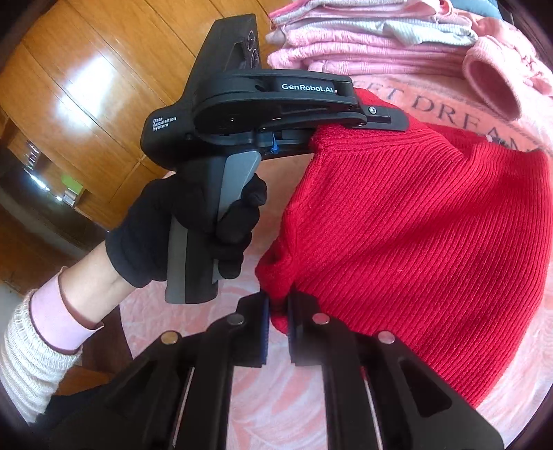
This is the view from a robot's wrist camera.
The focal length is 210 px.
> Find a red knit sweater. Give the pixel, then the depth in cm.
414,242, 10.9 centimeters
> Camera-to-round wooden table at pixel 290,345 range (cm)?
not in view
